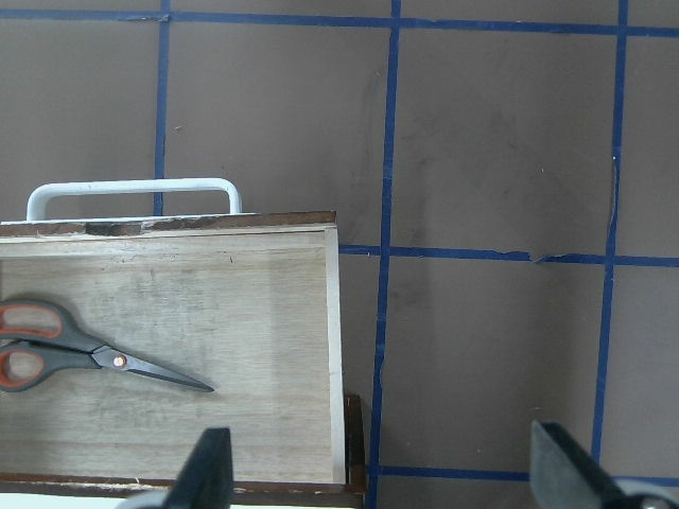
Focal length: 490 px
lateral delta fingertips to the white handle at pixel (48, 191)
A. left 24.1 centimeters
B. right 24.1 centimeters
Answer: A
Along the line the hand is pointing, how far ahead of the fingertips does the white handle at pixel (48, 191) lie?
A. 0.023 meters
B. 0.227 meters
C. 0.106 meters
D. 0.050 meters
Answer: B
